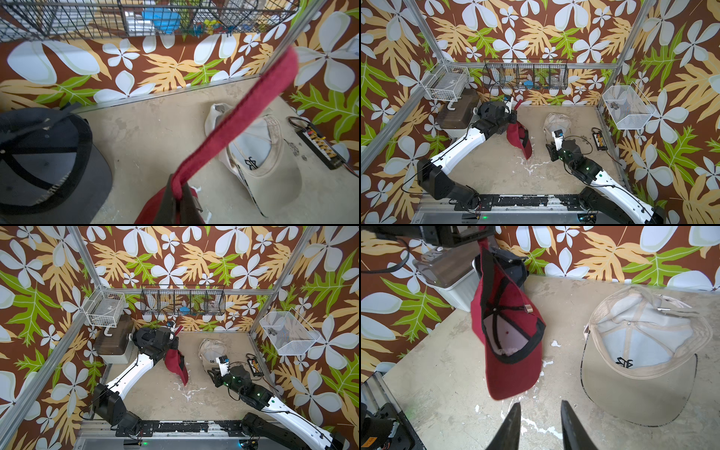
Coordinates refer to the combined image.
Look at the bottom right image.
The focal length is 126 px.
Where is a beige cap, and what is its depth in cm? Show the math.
Location: (642, 381)
Edge pixels: (617, 416), (663, 295)
Apparent size = sqrt((663 - 617)^2 + (416 - 295)^2) = 129 px
Actual size: about 26.3 cm
Depth = focal length * actual size / apparent size = 126 * 26.3 / 129 = 25.7 cm
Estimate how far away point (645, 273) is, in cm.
45.7
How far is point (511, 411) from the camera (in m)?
0.08
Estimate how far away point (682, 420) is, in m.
0.24
